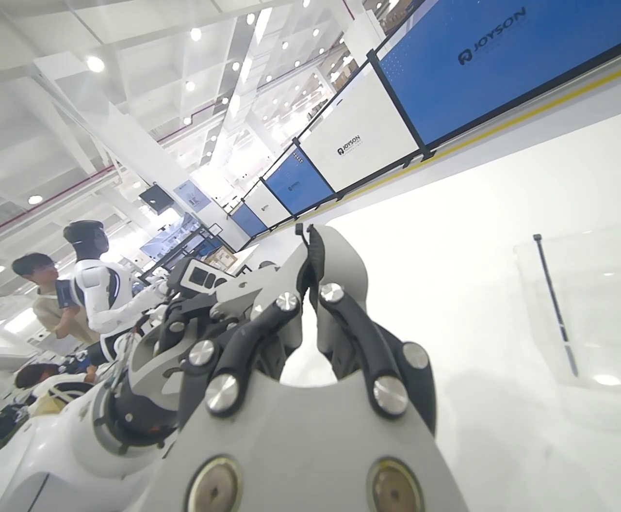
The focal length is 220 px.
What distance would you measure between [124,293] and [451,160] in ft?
7.933

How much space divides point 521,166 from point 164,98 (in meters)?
5.547

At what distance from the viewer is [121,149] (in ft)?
10.823

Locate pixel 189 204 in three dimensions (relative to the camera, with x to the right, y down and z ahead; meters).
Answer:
(-2.416, -0.648, 3.881)

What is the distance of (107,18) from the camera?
110.36 inches

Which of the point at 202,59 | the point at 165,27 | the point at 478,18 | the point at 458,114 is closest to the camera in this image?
the point at 478,18

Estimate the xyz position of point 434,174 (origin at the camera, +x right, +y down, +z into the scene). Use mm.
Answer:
(939, -564, 1824)

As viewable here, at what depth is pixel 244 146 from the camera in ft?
17.688

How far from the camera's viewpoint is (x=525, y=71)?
1.519 meters

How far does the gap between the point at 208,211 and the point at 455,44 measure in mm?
4080

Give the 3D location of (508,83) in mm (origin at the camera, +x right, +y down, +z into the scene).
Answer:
(1364, -1158, 1593)

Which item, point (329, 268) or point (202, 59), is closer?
point (329, 268)

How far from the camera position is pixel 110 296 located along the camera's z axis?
1098 mm

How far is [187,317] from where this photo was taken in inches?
6.33

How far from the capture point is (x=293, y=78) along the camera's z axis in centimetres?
531.5

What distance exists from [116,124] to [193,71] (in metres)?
1.711

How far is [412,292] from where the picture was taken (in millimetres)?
285

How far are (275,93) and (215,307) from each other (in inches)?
252.53

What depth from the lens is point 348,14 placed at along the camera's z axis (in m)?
4.109

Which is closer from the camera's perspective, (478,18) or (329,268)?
(329,268)

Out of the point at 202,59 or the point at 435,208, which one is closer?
the point at 435,208

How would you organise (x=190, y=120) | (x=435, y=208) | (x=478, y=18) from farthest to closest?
(x=190, y=120) > (x=478, y=18) > (x=435, y=208)

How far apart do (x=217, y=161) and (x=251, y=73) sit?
205.4 cm
